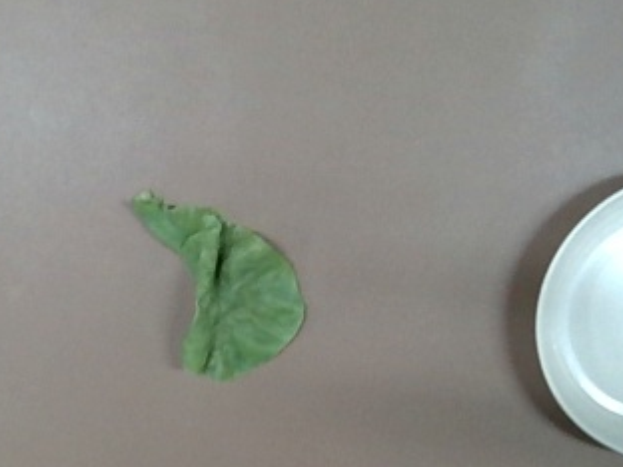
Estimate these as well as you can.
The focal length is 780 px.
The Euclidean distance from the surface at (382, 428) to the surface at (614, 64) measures 11 in.
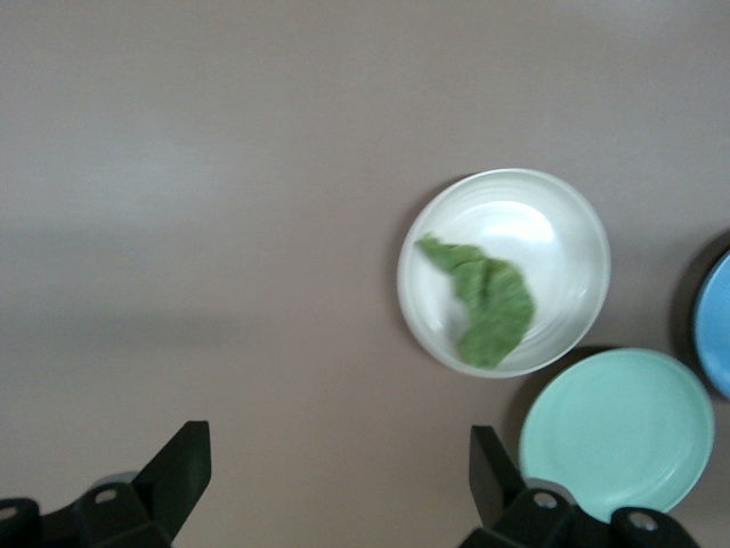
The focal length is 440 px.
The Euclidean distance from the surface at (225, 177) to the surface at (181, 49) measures 5 in.
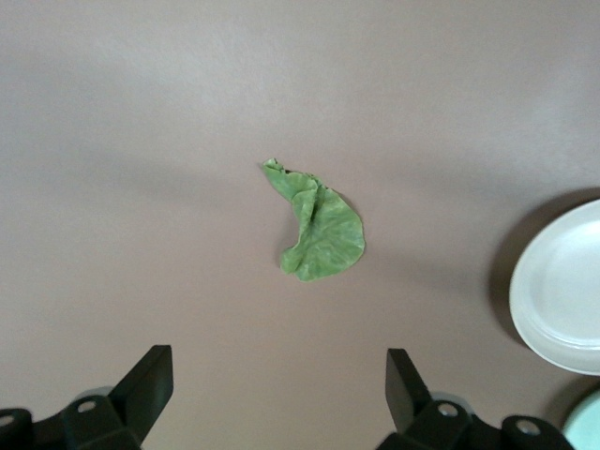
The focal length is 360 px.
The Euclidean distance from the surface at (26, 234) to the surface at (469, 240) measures 21 in.
